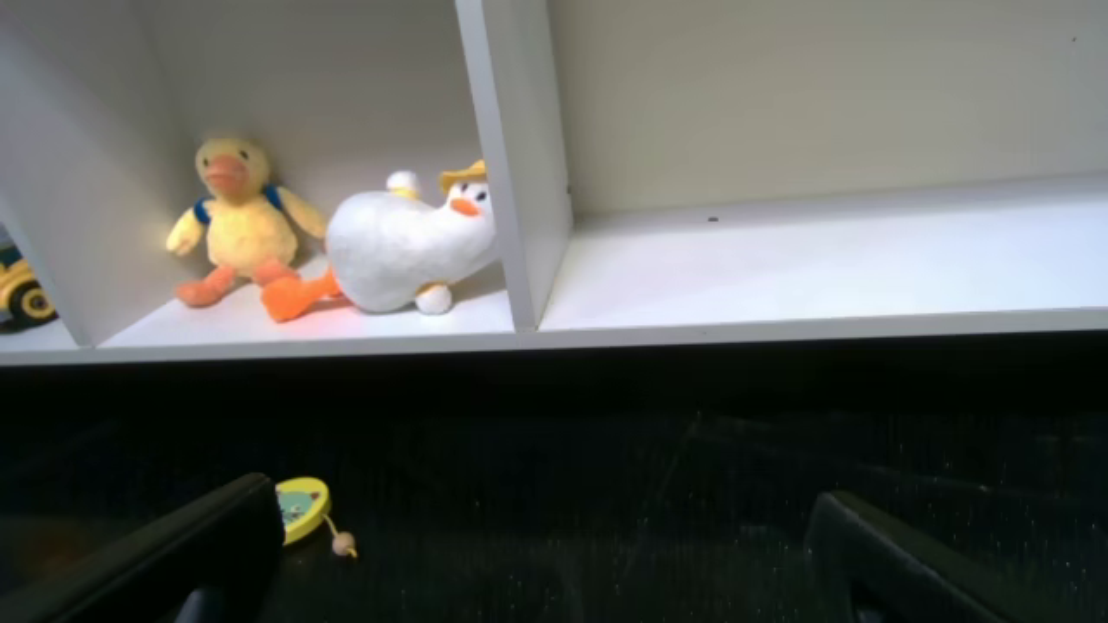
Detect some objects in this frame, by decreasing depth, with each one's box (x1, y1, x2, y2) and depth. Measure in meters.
- yellow duck plush toy: [166, 138, 327, 308], 0.433 m
- white duck plush toy: [263, 161, 495, 322], 0.337 m
- yellow rattle drum: [277, 478, 357, 559], 0.335 m

